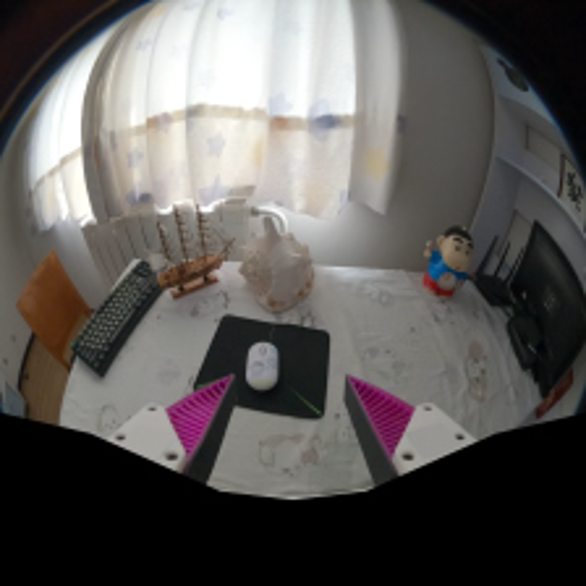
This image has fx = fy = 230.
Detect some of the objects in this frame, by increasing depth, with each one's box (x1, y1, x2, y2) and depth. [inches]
1. black keyboard: [71, 262, 162, 377], 15.6 in
2. black mouse pad: [194, 314, 330, 419], 15.8 in
3. white computer mouse: [246, 343, 280, 392], 15.8 in
4. large seashell: [241, 217, 314, 314], 19.8 in
5. cartoon boy figurine: [424, 228, 474, 296], 20.5 in
6. wooden model ship: [157, 207, 233, 298], 20.6 in
7. white radiator: [81, 196, 288, 288], 29.3 in

